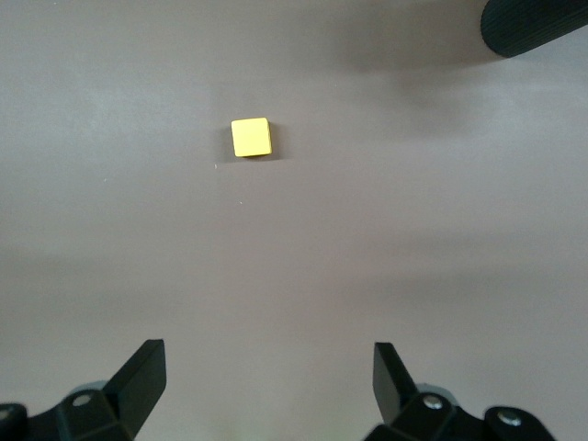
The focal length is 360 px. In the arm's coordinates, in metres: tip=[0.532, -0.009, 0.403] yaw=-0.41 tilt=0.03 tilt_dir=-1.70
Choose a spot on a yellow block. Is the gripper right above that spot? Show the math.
Yellow block: pixel (252, 140)
Going straight down, the gripper lands at: (284, 222)
Offset right in the picture ≈ -0.042 m
Offset up in the picture ≈ 0.125 m
Picture right, in the arm's axes = (cos(yaw), sin(yaw)) = (cos(-0.41), sin(-0.41)) = (0.917, -0.399)
Picture up, in the arm's axes = (-sin(yaw), cos(yaw)) = (0.399, 0.917)
Move = offset right * picture right + offset up * picture up = -0.042 * (0.917, -0.399) + 0.125 * (0.399, 0.917) = (0.011, 0.131) m
New position = tip + move = (0.532, -0.009) + (0.011, 0.131) = (0.543, 0.122) m
Length of the move = sqrt(0.011^2 + 0.131^2) = 0.131 m
Lined up (within 0.02 m)? 0.131 >= 0.02, so no
